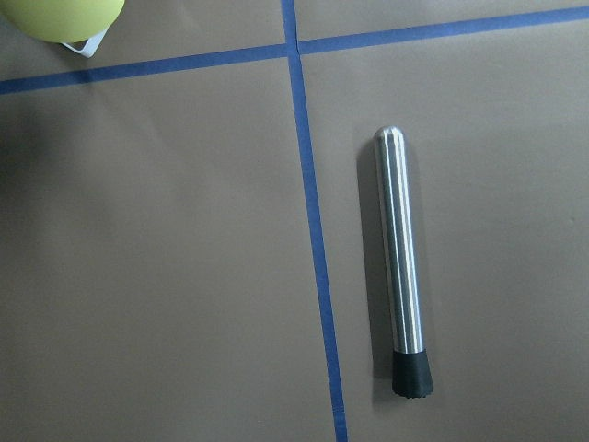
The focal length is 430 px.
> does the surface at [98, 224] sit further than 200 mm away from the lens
Yes.
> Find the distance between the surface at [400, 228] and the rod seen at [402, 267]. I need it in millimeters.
30 mm.
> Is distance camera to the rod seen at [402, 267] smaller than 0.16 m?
No.
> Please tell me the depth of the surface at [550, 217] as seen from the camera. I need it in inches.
13.5 in.
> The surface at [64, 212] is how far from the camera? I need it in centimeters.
33.3 cm.
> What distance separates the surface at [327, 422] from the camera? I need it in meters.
0.357 m.
